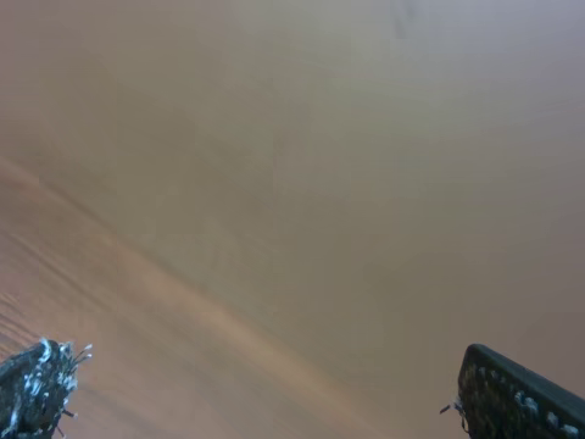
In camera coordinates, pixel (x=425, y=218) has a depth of 22.5 inches.
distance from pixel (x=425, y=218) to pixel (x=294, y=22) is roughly 13.3 inches
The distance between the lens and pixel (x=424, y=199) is 22.3 inches.
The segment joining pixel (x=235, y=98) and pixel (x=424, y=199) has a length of 12.6 inches.
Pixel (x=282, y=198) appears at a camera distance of 24.4 inches.
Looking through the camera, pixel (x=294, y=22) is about 22.3 inches away.
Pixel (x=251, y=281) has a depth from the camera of 26.0 inches.
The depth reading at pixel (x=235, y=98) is 24.0 inches.
